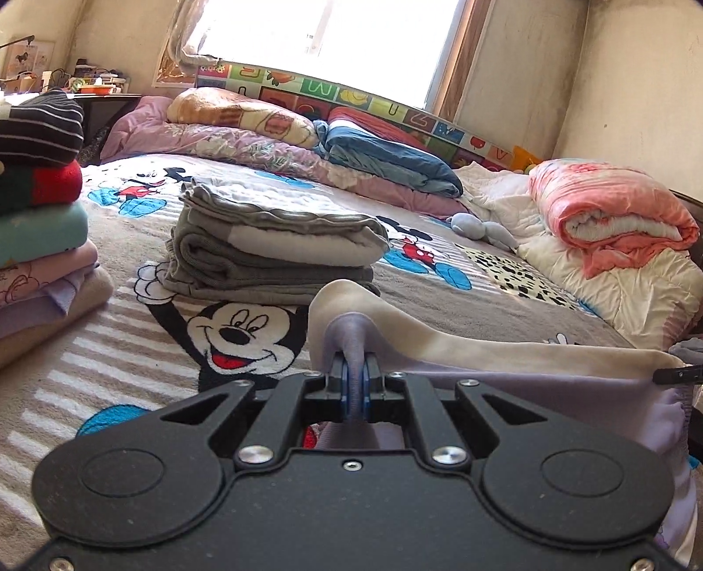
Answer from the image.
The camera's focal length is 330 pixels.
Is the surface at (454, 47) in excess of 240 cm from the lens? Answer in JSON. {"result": false}
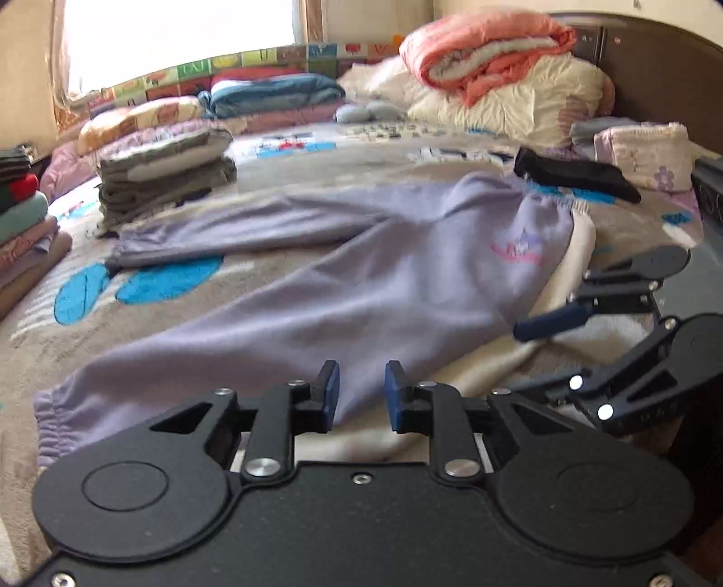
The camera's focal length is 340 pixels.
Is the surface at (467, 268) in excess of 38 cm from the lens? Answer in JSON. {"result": false}
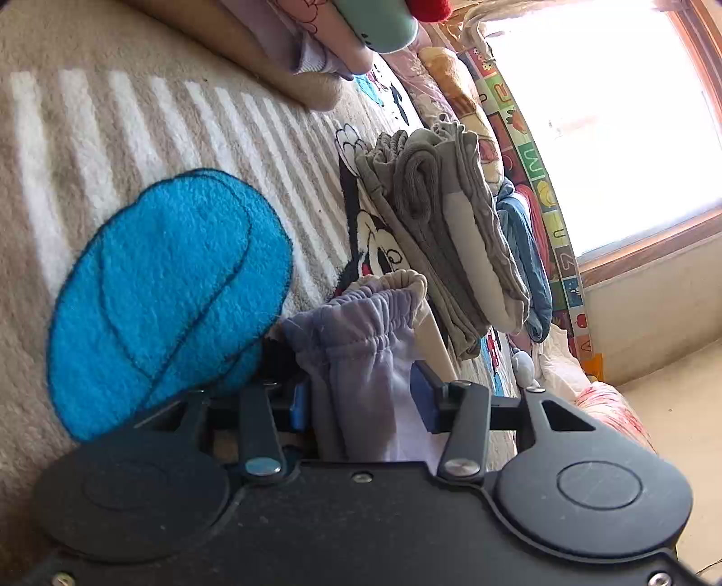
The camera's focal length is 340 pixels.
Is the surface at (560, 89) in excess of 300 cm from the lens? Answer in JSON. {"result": false}
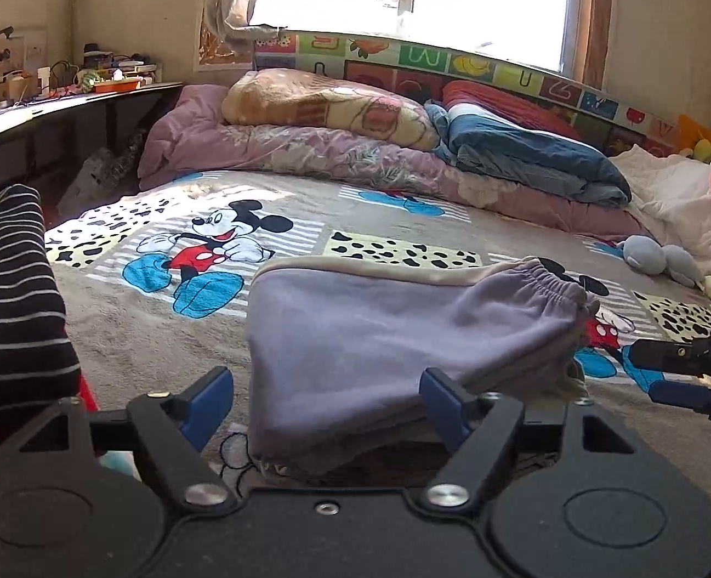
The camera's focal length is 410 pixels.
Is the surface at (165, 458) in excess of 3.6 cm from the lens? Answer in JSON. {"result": true}
